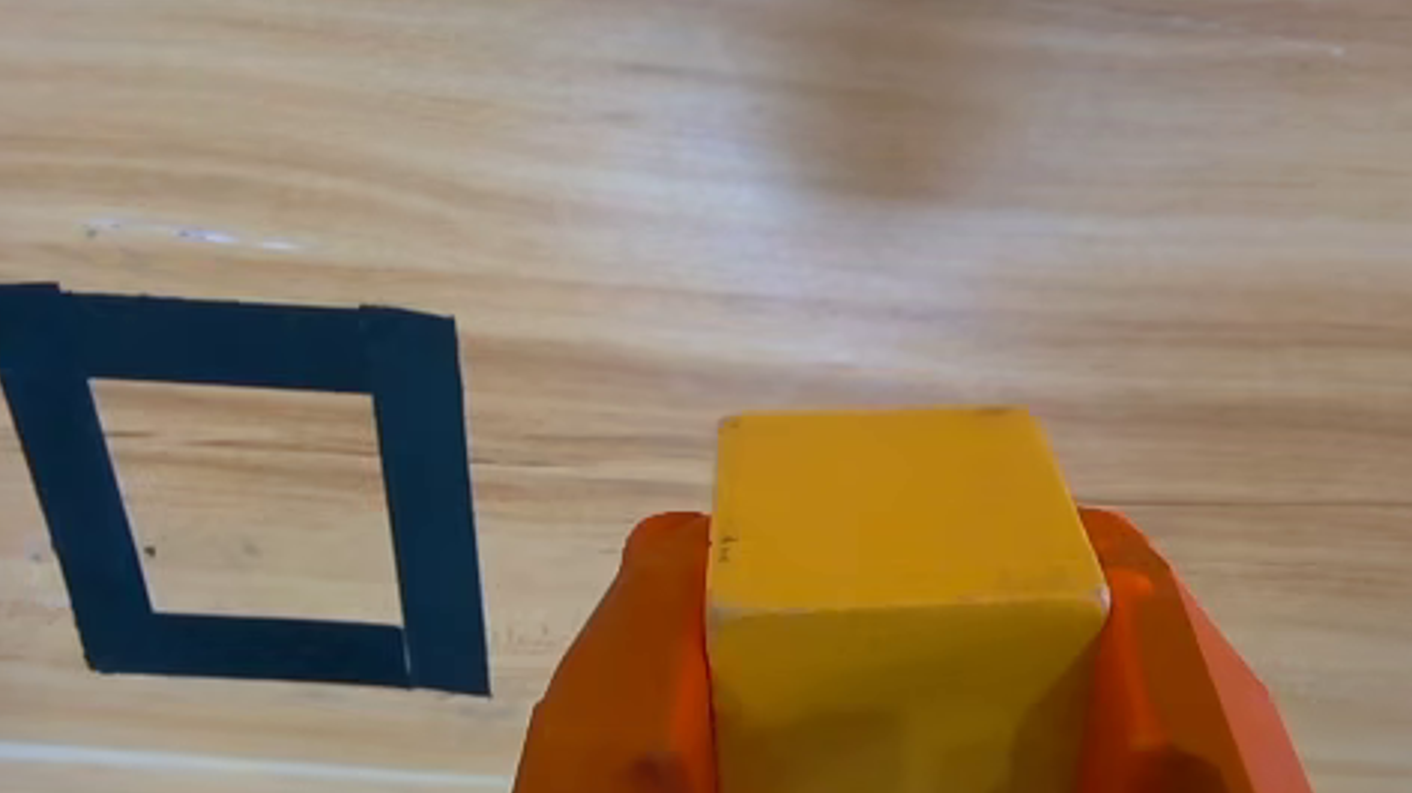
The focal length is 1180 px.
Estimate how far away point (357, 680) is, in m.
0.293
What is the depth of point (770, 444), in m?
0.136
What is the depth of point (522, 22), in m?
0.214
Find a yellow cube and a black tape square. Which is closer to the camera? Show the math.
Yellow cube: pixel (907, 599), depth ≈ 11.5 cm
Black tape square: pixel (49, 342), depth ≈ 24.8 cm
Compare the depths: 11.5 < 24.8
Closer: yellow cube
